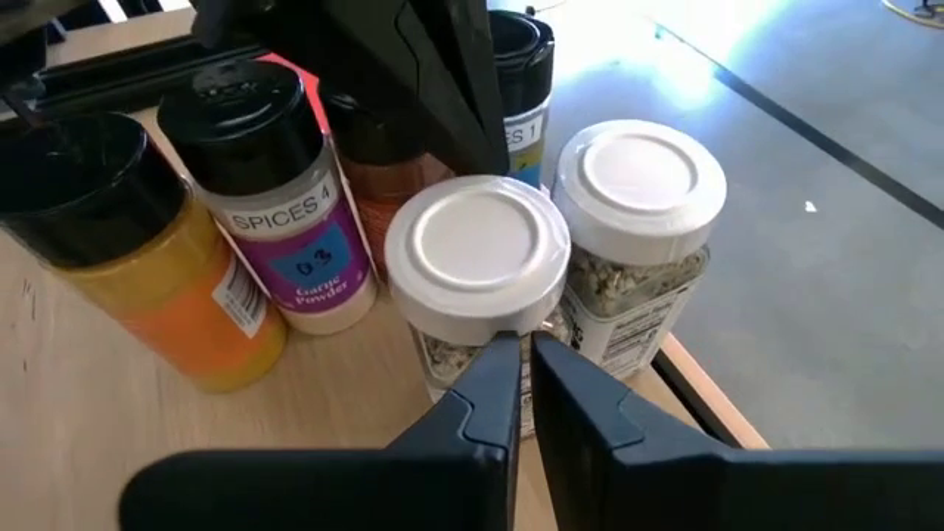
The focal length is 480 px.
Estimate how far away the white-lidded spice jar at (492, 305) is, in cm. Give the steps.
True size ≈ 3.7 cm
Edge pixels: (397, 304), (558, 306)
Size in the image = √((558 - 397)² + (306 - 304)²) = 161 px
Depth = focal length · true size / size in the image = 480 · 3.7 / 161 = 11.0 cm
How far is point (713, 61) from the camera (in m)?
1.878
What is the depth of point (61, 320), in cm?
28.5
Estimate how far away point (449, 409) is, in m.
0.069
